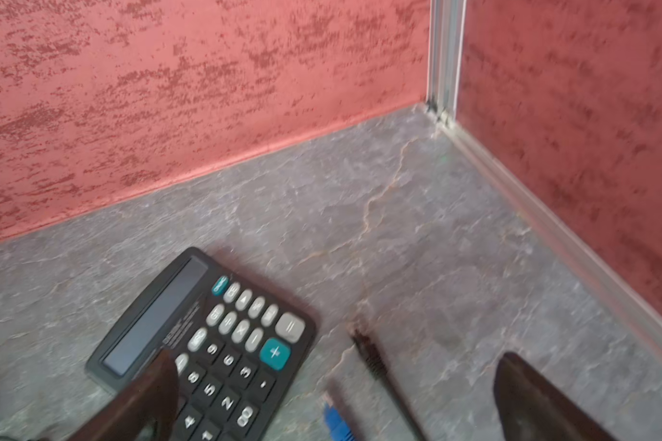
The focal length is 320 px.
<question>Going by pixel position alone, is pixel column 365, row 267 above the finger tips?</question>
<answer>yes</answer>
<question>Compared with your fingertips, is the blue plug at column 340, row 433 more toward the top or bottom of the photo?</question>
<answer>bottom</answer>
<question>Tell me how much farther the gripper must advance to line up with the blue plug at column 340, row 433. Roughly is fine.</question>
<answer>0.06 metres</answer>
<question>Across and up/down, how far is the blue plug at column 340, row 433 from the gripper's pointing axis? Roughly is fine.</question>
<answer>0.01 metres to the right, 0.15 metres down</answer>
